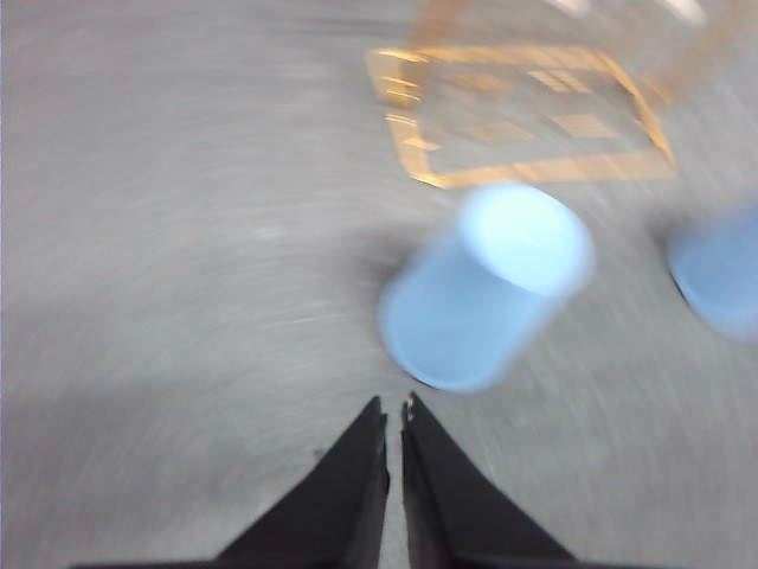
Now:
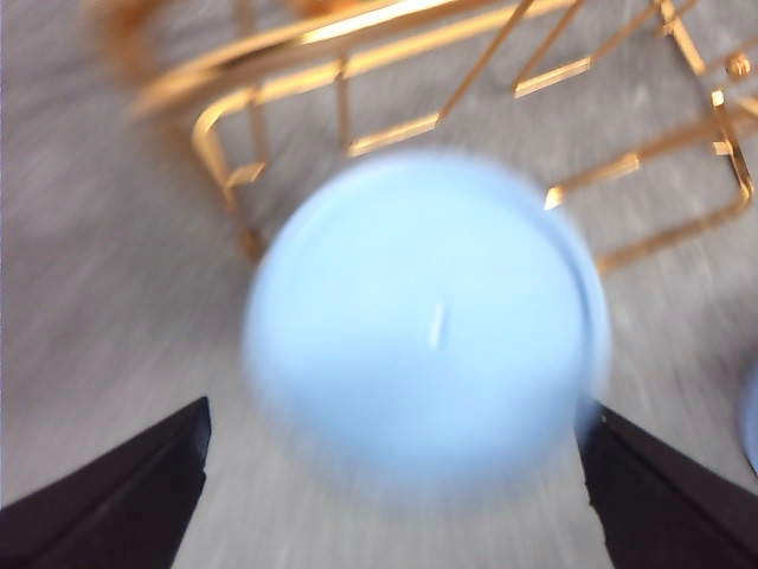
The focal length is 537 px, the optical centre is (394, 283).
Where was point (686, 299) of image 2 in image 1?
[623, 187]
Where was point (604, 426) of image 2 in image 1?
on the gripper
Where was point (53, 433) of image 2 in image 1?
[257, 170]
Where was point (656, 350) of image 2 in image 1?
[607, 208]
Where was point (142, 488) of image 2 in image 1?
on the gripper
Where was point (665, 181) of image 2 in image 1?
[605, 131]
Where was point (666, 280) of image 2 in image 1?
[610, 175]
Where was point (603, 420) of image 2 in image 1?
on the gripper
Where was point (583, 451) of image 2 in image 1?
on the gripper
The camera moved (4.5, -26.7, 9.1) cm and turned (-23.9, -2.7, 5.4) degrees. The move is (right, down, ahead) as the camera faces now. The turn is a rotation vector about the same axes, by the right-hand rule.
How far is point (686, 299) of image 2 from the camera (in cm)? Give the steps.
Match in image 1: (623, 187)
Lens distortion: small
Corrected for the turn = (623, 187) rotated by (23.9, 2.7, -5.4) degrees = (679, -116)
Parallax in y = -116 - 299 = -415 px
Pixels from centre = -116 - 283 = -399 px
Depth = (focal length * move down - pixels from centre * move ahead) / parallax = (537 * (-26.7) - (-399) * 9.1) / (-415) = (-14337.9 - (-3630.9)) / (-415) = -10707 / (-415) = 25.8 cm
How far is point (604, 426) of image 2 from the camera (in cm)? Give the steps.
Match in image 1: it moves with the camera, so can't triangulate
Depth by eye ~ 11.0 cm
